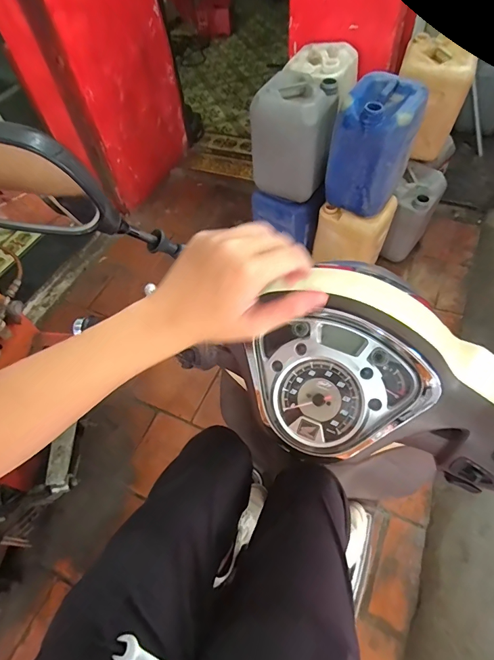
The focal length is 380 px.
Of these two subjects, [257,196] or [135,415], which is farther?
[135,415]

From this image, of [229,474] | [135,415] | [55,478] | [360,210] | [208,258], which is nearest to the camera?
[208,258]

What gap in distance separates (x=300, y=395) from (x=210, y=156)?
91.91 inches

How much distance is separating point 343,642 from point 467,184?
242.8 centimetres

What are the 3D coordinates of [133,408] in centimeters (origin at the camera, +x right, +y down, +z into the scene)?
(-53.8, 37.1, 179.5)

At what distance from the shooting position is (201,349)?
445 millimetres

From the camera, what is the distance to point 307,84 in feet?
4.328

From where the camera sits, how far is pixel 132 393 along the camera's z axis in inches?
69.77

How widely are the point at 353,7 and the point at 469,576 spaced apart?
196.5 cm

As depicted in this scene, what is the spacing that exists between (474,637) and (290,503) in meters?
0.929

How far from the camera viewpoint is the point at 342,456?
0.386 meters

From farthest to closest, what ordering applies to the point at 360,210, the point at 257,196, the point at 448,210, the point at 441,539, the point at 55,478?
the point at 448,210, the point at 257,196, the point at 360,210, the point at 441,539, the point at 55,478

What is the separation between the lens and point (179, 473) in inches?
21.29

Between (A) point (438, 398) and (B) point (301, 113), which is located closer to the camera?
(A) point (438, 398)

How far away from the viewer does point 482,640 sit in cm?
100.1

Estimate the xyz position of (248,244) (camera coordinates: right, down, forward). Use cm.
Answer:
(0.1, -6.4, 28.6)

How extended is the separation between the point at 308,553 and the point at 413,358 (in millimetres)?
285

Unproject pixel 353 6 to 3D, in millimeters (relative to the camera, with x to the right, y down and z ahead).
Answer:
(400, -1213, 1419)

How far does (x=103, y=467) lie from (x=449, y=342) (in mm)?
1719

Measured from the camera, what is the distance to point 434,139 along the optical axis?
161.4 cm

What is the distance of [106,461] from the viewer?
1.749 meters

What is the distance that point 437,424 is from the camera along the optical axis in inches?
14.31

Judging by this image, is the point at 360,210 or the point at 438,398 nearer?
the point at 438,398
